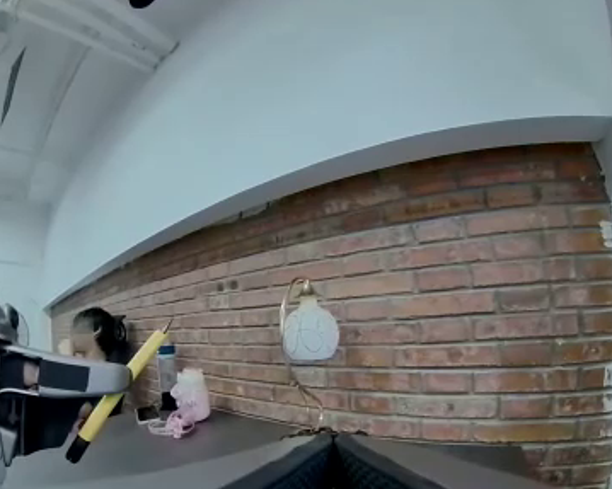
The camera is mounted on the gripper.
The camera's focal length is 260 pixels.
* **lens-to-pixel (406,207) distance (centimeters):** 61.0
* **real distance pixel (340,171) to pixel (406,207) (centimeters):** 18.3
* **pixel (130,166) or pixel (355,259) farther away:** pixel (130,166)
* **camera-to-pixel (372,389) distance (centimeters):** 53.6
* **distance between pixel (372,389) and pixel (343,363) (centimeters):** 9.8
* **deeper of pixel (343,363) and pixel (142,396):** pixel (142,396)
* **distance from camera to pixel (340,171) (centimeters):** 63.8
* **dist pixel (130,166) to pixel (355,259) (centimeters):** 129.0
